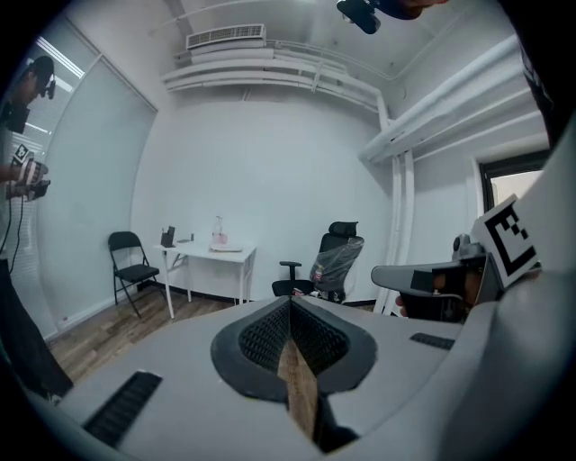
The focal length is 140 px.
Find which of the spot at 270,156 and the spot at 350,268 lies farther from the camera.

The spot at 270,156

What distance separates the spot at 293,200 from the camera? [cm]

148 centimetres

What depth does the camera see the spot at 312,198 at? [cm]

150 centimetres

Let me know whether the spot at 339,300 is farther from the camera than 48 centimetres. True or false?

True

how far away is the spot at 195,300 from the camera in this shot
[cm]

135 centimetres

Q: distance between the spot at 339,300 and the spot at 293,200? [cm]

109 centimetres

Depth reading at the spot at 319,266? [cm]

128 centimetres

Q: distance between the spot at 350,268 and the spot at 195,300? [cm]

176 centimetres

